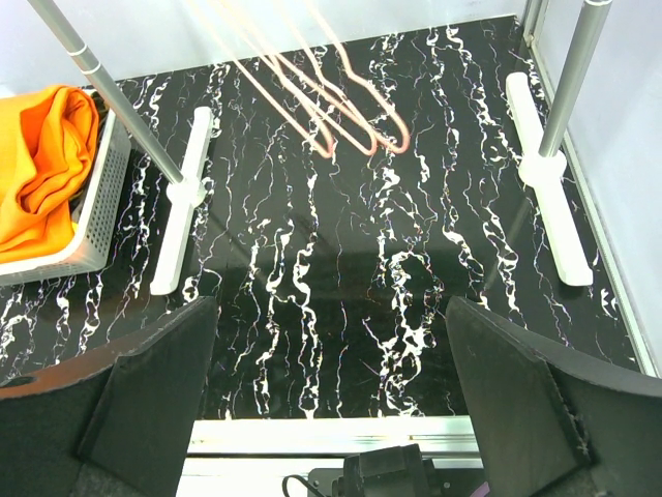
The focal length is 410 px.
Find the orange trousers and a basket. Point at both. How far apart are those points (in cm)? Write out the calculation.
Orange trousers: at (49, 126), depth ≈ 57.7 cm
Basket: at (86, 253), depth ≈ 58.0 cm
Gap across the image ≈ 18.9 cm
Depth gap = 58.0 − 57.7 = 0.3 cm
Distance = √(gap across the image² + depth gap²) = √(18.9² + 0.3²) = 18.9 cm
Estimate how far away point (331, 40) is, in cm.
78.6
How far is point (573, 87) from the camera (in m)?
0.442
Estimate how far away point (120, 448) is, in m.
0.083
